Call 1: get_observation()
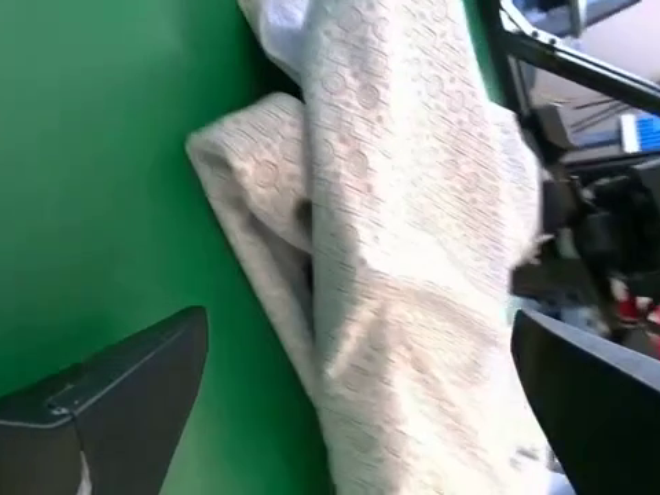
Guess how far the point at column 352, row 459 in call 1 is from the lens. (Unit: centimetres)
14.2cm
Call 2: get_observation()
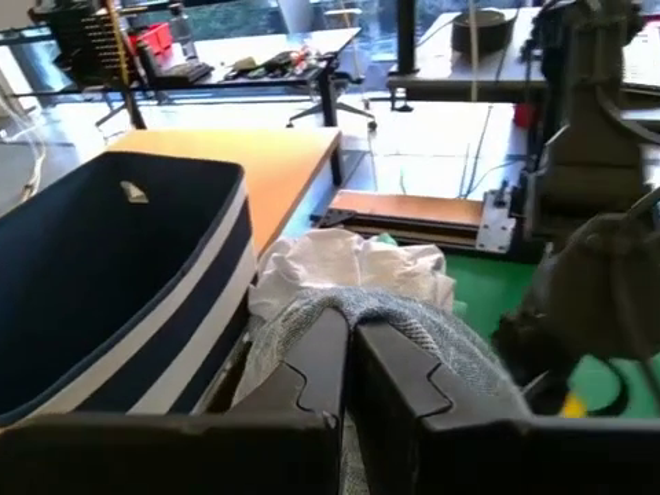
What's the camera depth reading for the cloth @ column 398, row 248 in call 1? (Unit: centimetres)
13.5cm
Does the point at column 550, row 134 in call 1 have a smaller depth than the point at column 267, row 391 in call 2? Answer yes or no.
no
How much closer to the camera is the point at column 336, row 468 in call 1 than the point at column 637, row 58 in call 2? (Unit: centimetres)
89.3cm
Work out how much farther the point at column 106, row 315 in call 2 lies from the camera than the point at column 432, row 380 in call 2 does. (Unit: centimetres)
59.5cm
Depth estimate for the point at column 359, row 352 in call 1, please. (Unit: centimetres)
13.5cm
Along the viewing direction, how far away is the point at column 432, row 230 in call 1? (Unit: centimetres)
15.3cm
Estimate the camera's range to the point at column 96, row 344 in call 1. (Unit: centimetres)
10.2cm
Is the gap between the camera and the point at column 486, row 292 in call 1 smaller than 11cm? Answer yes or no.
no
